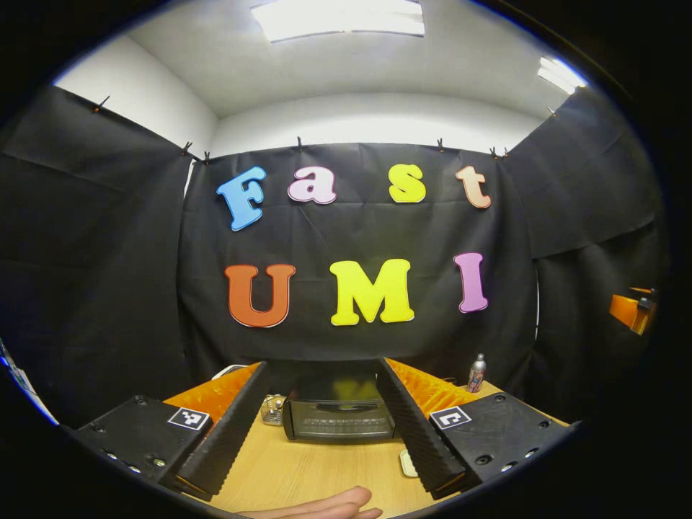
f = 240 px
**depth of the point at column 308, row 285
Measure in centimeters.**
92.1 centimeters

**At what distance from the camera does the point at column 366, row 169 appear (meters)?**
1.055 meters

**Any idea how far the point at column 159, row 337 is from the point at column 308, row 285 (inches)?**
28.0 inches

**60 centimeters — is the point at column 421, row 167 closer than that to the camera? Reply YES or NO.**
NO

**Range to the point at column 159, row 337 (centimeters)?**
67.0 centimeters

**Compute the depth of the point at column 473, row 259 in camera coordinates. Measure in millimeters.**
901 millimeters

